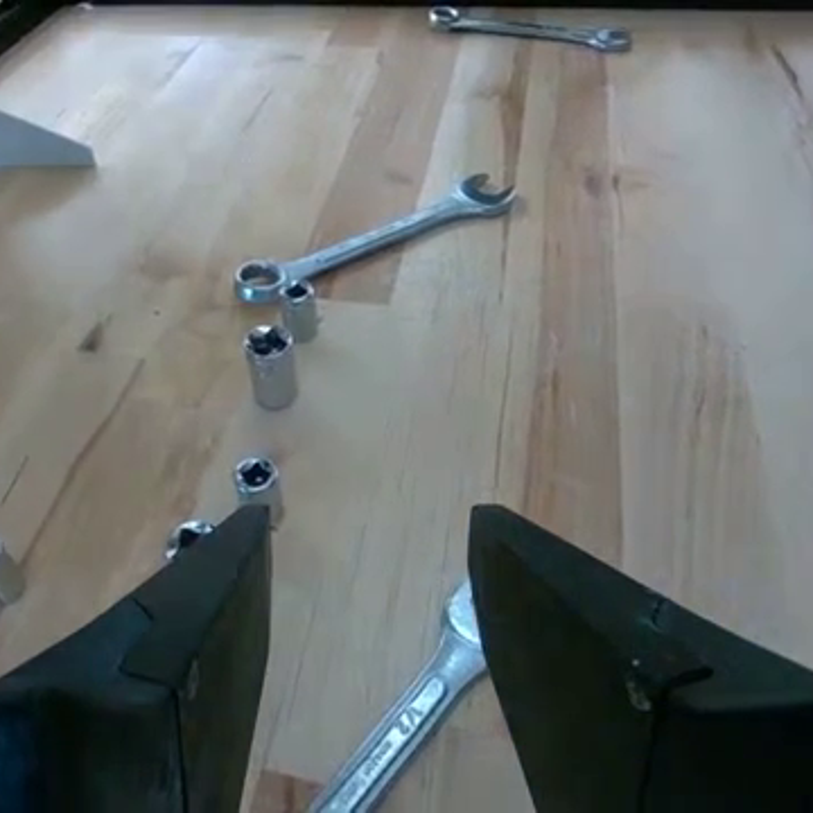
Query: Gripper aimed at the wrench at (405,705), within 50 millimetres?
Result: no
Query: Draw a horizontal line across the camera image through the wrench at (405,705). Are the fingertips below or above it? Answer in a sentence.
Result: In the camera image, the fingertips are above the wrench at (405,705).
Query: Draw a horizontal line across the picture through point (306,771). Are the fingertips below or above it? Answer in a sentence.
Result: In the picture, the fingertips are above point (306,771).
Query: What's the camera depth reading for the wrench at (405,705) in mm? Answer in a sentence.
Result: From where the picture was taken, the wrench at (405,705) is about 186 millimetres away.
